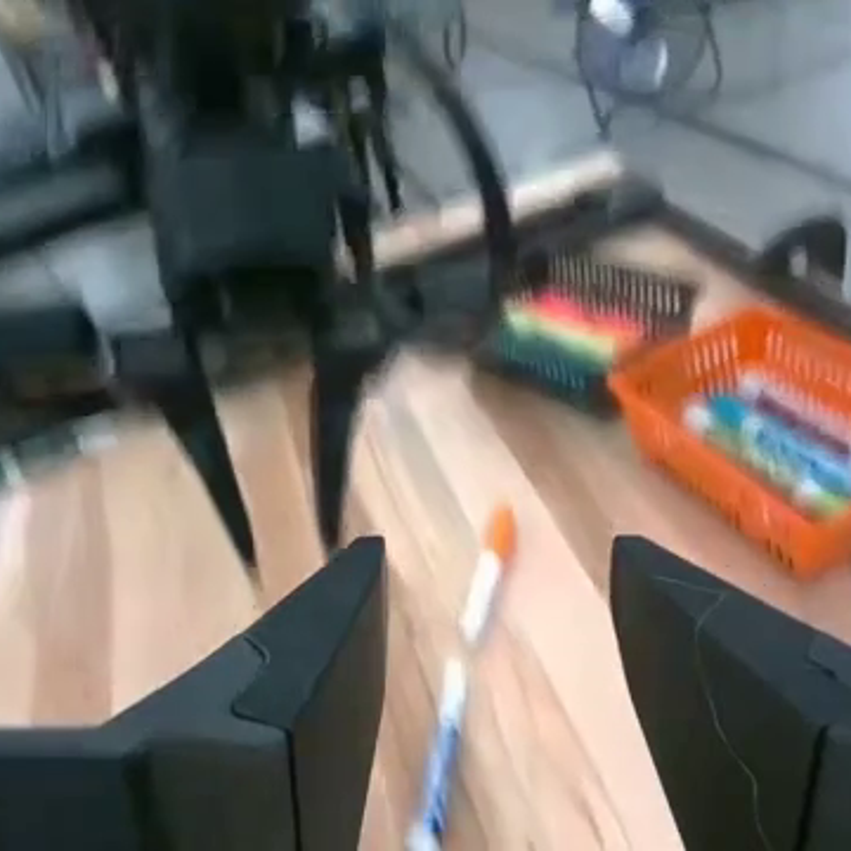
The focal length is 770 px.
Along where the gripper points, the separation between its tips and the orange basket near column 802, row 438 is 290 mm.
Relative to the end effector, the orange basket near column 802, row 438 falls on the right.
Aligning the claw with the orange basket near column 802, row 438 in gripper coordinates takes 193 mm right and 95 mm down.
